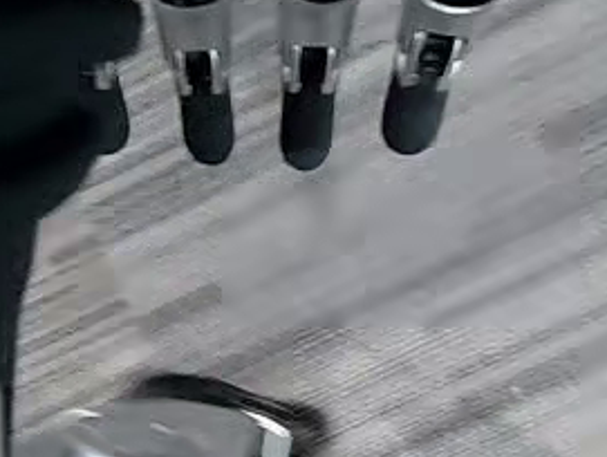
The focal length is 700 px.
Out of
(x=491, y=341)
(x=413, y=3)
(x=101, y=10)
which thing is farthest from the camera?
(x=491, y=341)

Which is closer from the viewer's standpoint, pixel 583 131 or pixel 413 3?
pixel 413 3

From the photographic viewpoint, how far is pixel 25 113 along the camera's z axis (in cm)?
5.8

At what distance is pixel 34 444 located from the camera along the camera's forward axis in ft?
0.846

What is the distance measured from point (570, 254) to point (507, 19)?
0.755 feet

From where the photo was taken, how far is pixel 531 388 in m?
0.621

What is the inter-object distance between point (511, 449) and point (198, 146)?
51.2cm

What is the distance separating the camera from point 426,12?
142mm

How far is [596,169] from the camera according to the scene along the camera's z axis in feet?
2.177

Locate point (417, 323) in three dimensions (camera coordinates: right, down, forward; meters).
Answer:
(0.103, 0.087, 0.643)

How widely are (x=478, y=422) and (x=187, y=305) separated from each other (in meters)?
0.288

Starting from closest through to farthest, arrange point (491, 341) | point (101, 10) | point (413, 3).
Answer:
point (101, 10), point (413, 3), point (491, 341)

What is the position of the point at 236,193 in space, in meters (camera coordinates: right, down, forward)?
(-0.067, -0.033, 0.691)

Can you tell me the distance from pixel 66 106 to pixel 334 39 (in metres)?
0.119

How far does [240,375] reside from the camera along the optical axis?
64.5 centimetres

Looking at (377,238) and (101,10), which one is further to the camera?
(377,238)

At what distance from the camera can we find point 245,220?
2.240 feet

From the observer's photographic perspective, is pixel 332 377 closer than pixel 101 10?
No

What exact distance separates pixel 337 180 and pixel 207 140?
0.495 meters

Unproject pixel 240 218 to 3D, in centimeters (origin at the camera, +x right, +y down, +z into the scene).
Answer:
(-6.2, -1.0, 68.4)

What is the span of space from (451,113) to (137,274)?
33.4 cm

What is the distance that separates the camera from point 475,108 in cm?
68.9

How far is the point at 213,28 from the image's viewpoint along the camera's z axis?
0.521 feet
